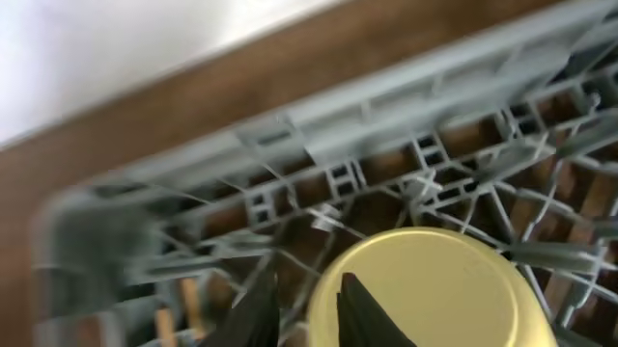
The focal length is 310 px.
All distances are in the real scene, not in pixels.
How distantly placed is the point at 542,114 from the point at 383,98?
0.468 feet

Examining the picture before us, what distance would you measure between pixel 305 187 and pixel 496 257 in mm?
146

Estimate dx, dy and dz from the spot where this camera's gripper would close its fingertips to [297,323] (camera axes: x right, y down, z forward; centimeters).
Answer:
(-0.6, 7.9, 13.9)

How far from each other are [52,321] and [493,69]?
0.287 metres

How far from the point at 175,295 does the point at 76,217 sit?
99 millimetres

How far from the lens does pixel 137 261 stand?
0.833 ft

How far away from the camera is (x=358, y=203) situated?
24.6 cm

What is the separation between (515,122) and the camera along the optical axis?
0.756 feet

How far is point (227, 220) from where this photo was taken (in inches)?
10.39

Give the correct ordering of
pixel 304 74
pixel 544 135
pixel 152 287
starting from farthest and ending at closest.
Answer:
pixel 304 74 > pixel 152 287 > pixel 544 135

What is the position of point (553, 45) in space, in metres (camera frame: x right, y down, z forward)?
(0.133, -0.068, 0.166)

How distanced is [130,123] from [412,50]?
0.288m

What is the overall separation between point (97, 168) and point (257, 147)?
0.217 m

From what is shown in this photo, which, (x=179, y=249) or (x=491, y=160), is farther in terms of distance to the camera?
(x=179, y=249)

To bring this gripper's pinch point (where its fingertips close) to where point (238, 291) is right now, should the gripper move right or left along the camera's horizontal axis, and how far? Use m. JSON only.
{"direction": "left", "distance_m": 0.054}

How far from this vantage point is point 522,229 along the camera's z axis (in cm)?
21.6

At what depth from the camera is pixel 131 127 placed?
1.064ft

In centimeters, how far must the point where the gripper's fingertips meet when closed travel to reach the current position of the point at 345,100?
10.9

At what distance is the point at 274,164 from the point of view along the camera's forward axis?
0.243 meters

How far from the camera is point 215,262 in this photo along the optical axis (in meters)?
0.259

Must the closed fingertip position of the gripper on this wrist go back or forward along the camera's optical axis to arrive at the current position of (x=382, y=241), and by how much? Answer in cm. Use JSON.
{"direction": "forward", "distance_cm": 6.1}

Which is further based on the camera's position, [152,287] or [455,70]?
[152,287]

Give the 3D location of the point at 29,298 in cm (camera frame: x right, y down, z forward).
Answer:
(-26.9, 12.3, 30.2)

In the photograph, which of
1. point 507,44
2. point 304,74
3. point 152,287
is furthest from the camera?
point 304,74

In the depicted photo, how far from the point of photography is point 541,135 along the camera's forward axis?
22.6cm

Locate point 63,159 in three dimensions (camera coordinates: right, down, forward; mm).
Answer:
(-262, -14, 335)

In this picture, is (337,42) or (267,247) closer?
(267,247)
